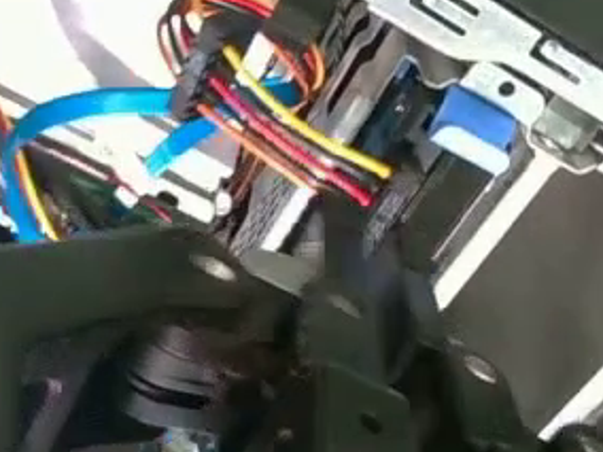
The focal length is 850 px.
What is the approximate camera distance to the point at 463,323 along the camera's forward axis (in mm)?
317

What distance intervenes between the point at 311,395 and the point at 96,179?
21.6 centimetres

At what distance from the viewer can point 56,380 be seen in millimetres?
92

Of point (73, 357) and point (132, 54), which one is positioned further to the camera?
point (132, 54)

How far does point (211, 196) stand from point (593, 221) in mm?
159

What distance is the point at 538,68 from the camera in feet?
0.508

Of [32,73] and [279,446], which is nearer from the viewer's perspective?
[279,446]

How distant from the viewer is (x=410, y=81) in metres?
0.182

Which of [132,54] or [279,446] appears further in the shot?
[132,54]

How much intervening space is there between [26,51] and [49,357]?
0.267m

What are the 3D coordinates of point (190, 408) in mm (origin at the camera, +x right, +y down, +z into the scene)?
(-14, 23, 107)

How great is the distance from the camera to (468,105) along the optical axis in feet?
0.561

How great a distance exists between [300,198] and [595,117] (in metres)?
0.064

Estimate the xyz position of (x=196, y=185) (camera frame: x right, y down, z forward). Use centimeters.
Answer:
(-4.3, -1.6, 35.1)

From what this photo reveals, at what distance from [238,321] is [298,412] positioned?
0.019 meters

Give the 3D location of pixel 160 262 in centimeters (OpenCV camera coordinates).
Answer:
(-1.8, 0.5, 10.6)

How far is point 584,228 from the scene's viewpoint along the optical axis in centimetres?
25.8

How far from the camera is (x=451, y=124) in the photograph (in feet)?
0.546

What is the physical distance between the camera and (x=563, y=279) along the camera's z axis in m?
0.255

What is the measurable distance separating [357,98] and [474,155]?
0.029 m

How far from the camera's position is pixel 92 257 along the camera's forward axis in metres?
0.100
